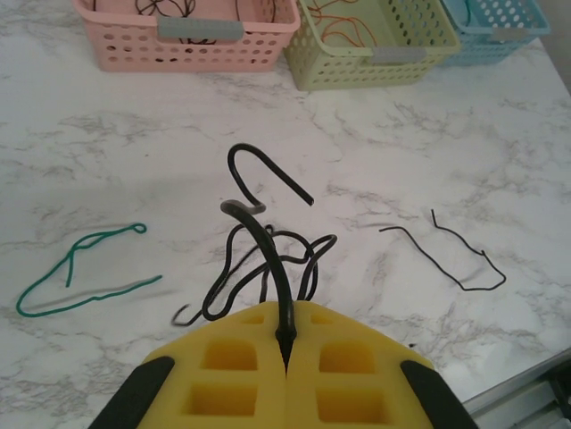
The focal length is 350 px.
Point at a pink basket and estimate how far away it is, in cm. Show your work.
Location: (129, 40)
Opposite edges: (87, 36), (291, 36)
Apparent size = 291 - 87 = 204 px
Physical size ≈ 19.5 cm
Distance from the camera = focal length * physical size / apparent size = 350 * 19.5 / 204 = 33.5 cm
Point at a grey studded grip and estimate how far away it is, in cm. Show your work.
Location: (171, 27)
Opposite edges: (158, 27), (242, 30)
Apparent size = sqrt((242 - 158)^2 + (30 - 27)^2) = 84 px
Physical size ≈ 7.7 cm
Distance from the camera = focal length * physical size / apparent size = 350 * 7.7 / 84 = 32.1 cm
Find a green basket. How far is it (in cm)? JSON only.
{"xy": [413, 31], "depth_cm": 49.1}
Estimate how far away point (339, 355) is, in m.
0.074
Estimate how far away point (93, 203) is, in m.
0.319
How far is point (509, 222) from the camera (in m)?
0.481
